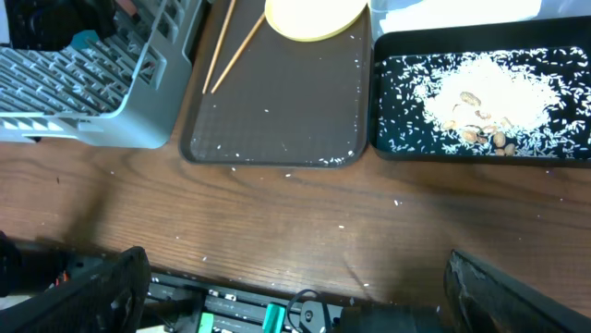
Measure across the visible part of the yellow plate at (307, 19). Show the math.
True size ~ 15.3 cm
Opposite edges: (267, 20), (355, 20)
Size in the image = 355 - 267 = 88 px
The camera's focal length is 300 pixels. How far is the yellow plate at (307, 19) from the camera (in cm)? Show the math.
Distance from the camera = focal length * true size / size in the image = 300 * 15.3 / 88 = 52.2 cm
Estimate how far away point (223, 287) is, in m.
0.391
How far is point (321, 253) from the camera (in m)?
0.374
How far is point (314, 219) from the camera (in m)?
0.392
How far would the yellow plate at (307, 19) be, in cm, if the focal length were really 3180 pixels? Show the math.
Distance from the camera = focal length * true size / size in the image = 3180 * 15.3 / 88 = 552.9 cm
